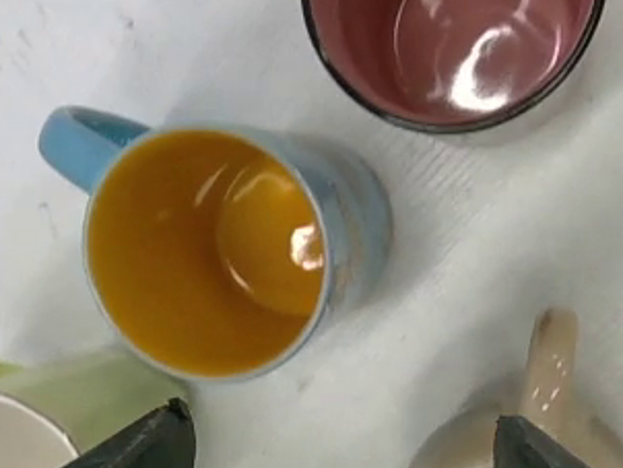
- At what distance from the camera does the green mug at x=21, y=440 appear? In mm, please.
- 292 millimetres.
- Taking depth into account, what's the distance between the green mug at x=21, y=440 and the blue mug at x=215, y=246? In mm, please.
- 119 millimetres.
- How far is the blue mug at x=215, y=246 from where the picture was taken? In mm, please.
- 367 millimetres.
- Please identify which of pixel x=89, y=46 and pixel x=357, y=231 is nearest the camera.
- Pixel x=357, y=231.
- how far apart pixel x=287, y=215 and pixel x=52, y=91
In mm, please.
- 128 millimetres.
